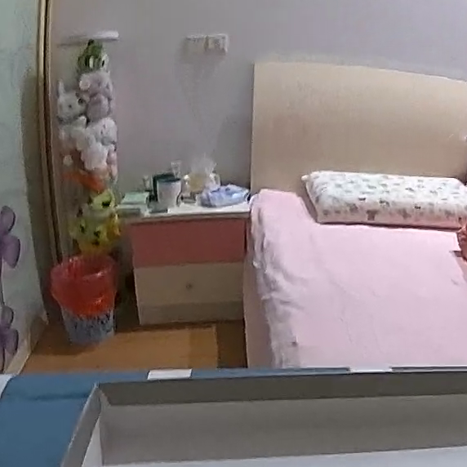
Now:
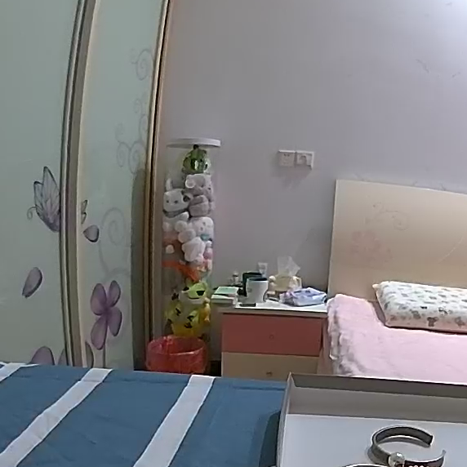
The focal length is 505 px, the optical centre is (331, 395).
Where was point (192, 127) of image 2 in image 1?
[88, 21]
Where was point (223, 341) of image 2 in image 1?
[134, 255]
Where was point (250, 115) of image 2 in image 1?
[152, 1]
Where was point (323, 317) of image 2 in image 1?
[245, 217]
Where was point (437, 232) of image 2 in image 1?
[373, 114]
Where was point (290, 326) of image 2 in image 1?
[207, 230]
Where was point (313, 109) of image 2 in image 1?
out of view
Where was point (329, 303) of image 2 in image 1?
[252, 200]
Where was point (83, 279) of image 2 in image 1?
out of view
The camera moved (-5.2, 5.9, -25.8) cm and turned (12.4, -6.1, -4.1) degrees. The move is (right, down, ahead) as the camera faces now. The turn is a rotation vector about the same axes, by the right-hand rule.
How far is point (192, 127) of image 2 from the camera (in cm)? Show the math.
In image 1: (88, 21)
Lens distortion: too large to triangulate
Estimated depth ~ 205.5 cm
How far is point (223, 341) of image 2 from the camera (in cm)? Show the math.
In image 1: (134, 255)
Lens distortion: too large to triangulate
Estimated depth ~ 210.7 cm
